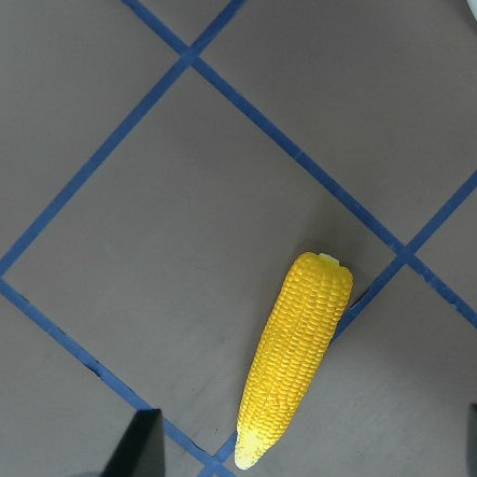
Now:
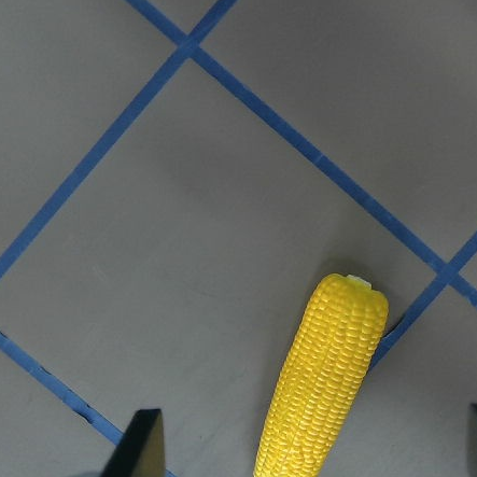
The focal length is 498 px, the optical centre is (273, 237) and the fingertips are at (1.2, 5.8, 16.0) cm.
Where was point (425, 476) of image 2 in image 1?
[383, 426]
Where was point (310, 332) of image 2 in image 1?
[287, 299]
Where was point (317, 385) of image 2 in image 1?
[291, 343]
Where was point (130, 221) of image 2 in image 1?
[136, 205]
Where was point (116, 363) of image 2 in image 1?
[122, 325]
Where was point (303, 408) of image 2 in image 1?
[279, 362]
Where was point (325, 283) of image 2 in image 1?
[301, 259]
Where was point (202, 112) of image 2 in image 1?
[200, 113]
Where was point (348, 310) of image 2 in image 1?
[318, 281]
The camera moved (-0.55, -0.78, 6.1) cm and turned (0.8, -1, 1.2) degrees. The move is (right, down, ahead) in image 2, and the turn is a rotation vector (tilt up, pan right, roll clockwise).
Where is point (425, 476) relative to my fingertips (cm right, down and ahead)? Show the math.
In image 1: (383, 426)
Lens distortion: small
Corrected for the turn = (383, 426) rotated by (-0.8, 1, -1.2) degrees = (397, 432)
Parallax in y = 432 - 476 = -44 px
Pixels from centre = 432 - 237 = 195 px
Depth = (focal length * move down - pixels from centre * move ahead) / parallax = (498 * (-0.78) - 195 * 6.1) / (-44) = (-388.44 - 1189.5) / (-44) = -1577.94 / (-44) = 35.9 cm
Right of the camera = (x - centre x) * depth / focal length = (425 - 273) * 35.9 / 498 = 11.0 cm
Down from the camera = (y - centre y) * depth / focal length = (476 - 237) * 35.9 / 498 = 17.2 cm
Offset = (right, down, depth) - fingertips = (11.0, 17.2, 35.9) - (1.2, 5.8, 16.0) = (9.8, 11.4, 19.9) cm
Between the fingers? no
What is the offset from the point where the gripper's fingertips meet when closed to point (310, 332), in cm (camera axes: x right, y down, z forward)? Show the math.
In image 1: (287, 299)
Lens distortion: small
Corrected for the turn = (287, 299) rotated by (-0.8, 1, -1.2) degrees = (297, 306)
Parallax in y = 306 - 332 = -26 px
Pixels from centre = 306 - 237 = 69 px
Depth = (focal length * move down - pixels from centre * move ahead) / parallax = (498 * (-0.78) - 69 * 6.1) / (-26) = (-388.44 - 420.9) / (-26) = -809.34 / (-26) = 31.1 cm
Right of the camera = (x - centre x) * depth / focal length = (310 - 273) * 31.1 / 498 = 2.3 cm
Down from the camera = (y - centre y) * depth / focal length = (332 - 237) * 31.1 / 498 = 5.9 cm
Offset = (right, down, depth) - fingertips = (2.3, 5.9, 31.1) - (1.2, 5.8, 16.0) = (1.1, 0.1, 15.1) cm
Between the fingers? no
